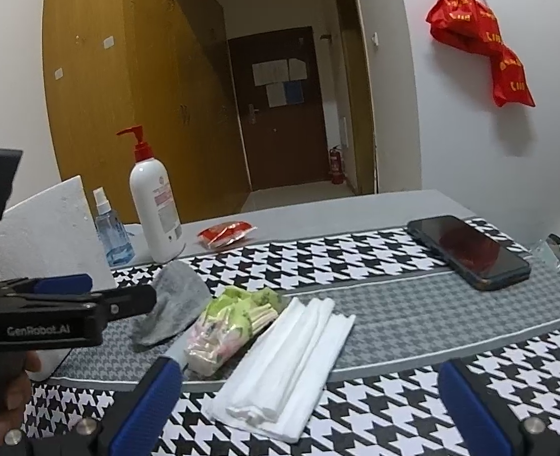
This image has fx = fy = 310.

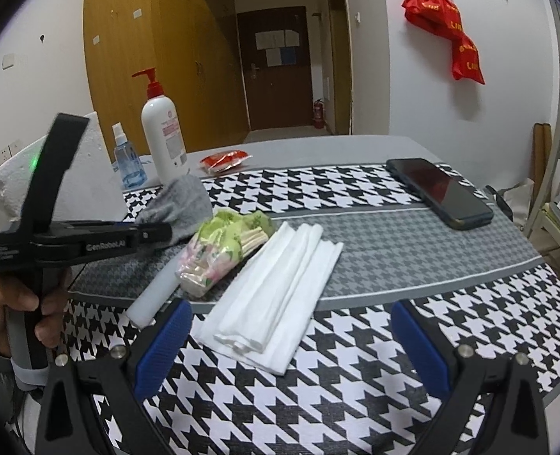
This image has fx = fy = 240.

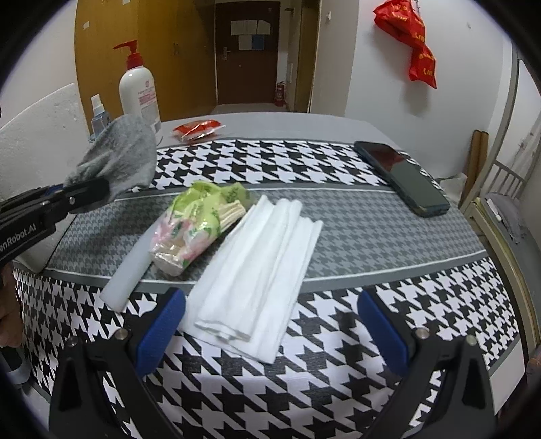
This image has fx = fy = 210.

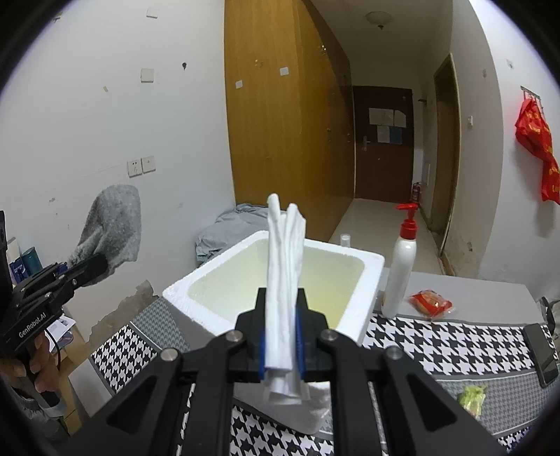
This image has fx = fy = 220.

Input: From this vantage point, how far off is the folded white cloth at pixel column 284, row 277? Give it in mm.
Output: 110
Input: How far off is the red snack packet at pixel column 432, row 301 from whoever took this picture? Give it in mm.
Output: 313
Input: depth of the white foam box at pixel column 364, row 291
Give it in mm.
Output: 175
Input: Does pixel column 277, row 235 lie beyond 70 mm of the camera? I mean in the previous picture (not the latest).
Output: yes
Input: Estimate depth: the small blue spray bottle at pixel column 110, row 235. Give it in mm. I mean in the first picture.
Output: 450
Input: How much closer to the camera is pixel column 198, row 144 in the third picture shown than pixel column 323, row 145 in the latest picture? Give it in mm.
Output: 1395
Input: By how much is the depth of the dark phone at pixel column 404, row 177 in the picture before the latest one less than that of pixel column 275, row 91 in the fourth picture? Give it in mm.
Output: 947
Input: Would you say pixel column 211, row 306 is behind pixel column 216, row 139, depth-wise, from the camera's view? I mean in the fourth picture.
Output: no
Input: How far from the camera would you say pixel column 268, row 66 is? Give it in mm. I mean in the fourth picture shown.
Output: 1094
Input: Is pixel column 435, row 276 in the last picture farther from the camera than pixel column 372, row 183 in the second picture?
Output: yes
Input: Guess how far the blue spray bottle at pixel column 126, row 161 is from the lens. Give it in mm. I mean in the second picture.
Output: 367
